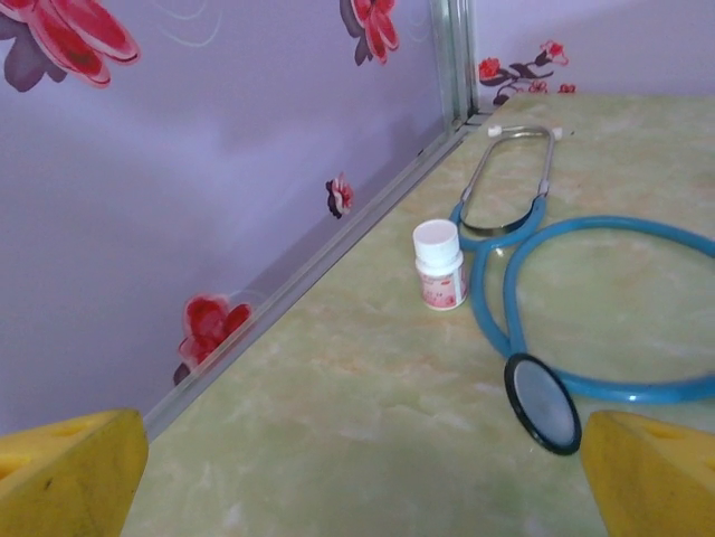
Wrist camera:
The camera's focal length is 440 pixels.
**Give the depth of the spot at <675, 278> relative to the camera. I need it in millimeters.**
~250 millimetres

**How far into the scene is the small white bottle @ <438, 265>, counting from the camera in millimeters?**
~251 millimetres

**Camera distance of the blue stethoscope @ <543, 405> in millimeters?**
~194 millimetres

**What's the z-distance of the spot at <555, 186> from the camera in millimeters?**
~348 millimetres

